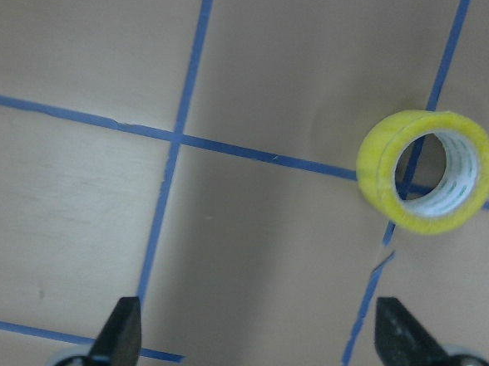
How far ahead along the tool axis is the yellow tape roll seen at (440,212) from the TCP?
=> 186 mm in the pointing direction.
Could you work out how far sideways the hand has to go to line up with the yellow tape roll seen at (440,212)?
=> 181 mm right or so.
